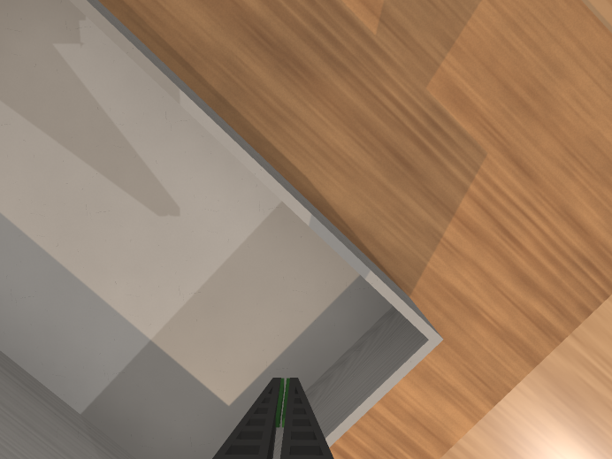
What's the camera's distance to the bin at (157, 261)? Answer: 21.7cm
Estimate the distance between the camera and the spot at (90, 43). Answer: 20.0cm
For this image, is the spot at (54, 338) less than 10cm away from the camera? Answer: no
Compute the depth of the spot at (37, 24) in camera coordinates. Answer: 19.9cm
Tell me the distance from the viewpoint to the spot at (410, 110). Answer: 20.8cm
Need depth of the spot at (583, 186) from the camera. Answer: 21.4cm
